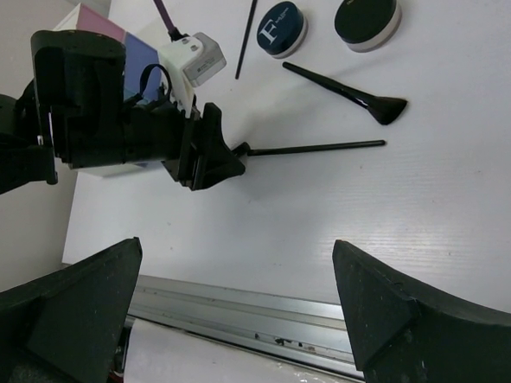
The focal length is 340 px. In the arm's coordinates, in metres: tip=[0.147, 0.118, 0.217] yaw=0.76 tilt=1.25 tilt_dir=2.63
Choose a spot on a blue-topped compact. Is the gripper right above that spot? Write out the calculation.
Blue-topped compact: pixel (281, 25)
Going straight down, the gripper lands at: (399, 272)
Error right in the picture: about -0.097 m
Error up in the picture: about 0.305 m
Picture right, in the arm's axes = (cos(yaw), sin(yaw)) = (cos(0.76), sin(0.76)) = (0.725, 0.689)
Picture up, in the arm's axes = (-sin(yaw), cos(yaw)) = (-0.689, 0.725)
Move = error right * picture right + error up * picture up = -0.097 * (0.725, 0.689) + 0.305 * (-0.689, 0.725) = (-0.280, 0.154) m
Goal = tip + move = (0.147, 0.118) + (-0.280, 0.154) = (-0.133, 0.272) m
Length of the move = sqrt((-0.280)^2 + 0.154^2) = 0.320 m
Lined up (within 0.02 m)? 0.320 >= 0.02, so no
